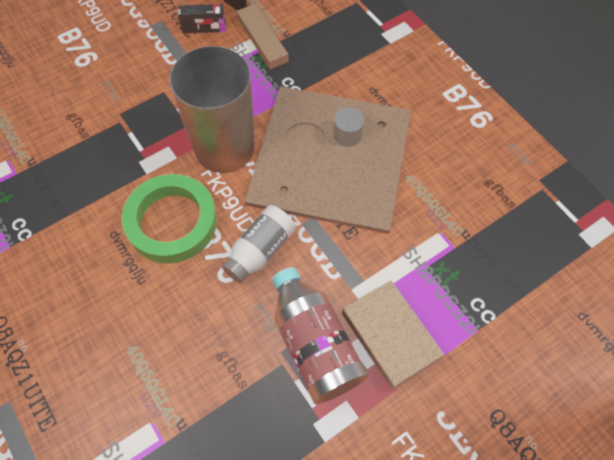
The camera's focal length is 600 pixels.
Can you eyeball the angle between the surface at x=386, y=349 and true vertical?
90°
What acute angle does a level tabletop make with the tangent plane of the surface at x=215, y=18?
90°
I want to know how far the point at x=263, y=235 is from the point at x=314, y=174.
12.3 cm
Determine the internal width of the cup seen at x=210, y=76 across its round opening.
8.7 cm
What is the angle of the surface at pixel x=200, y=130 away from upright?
2°
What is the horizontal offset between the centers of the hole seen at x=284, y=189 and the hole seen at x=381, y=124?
16.3 cm
